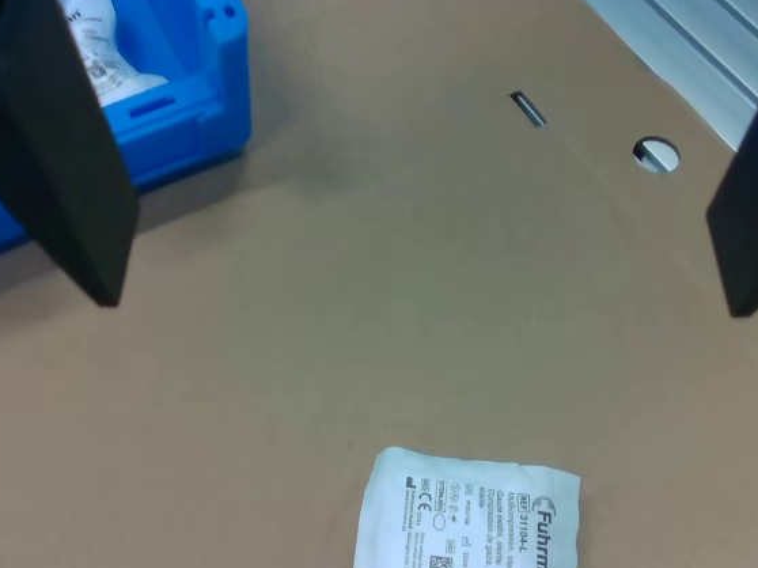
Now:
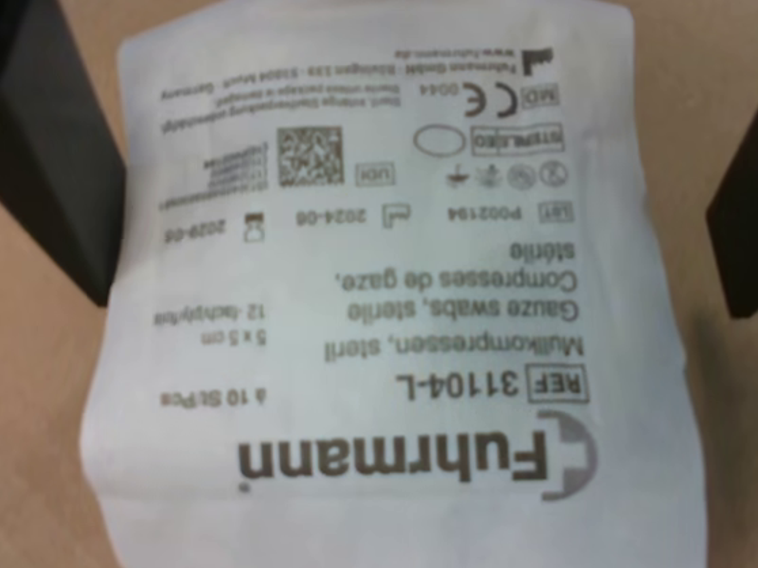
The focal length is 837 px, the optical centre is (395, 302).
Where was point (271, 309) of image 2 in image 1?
out of view
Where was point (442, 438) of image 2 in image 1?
out of view
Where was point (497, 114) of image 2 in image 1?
out of view
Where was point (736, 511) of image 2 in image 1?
out of view
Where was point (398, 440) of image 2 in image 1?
out of view
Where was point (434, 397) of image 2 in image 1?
out of view
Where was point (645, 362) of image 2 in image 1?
out of view
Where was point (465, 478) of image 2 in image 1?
out of view
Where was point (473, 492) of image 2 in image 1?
out of view
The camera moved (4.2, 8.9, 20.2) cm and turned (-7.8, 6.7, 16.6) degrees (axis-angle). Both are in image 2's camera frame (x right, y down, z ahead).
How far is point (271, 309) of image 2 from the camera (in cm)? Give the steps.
In image 1: out of view, so can't triangulate
Depth ≈ 9.9 cm
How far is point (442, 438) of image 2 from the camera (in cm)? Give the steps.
In image 1: out of view, so can't triangulate
Depth ≈ 9.5 cm
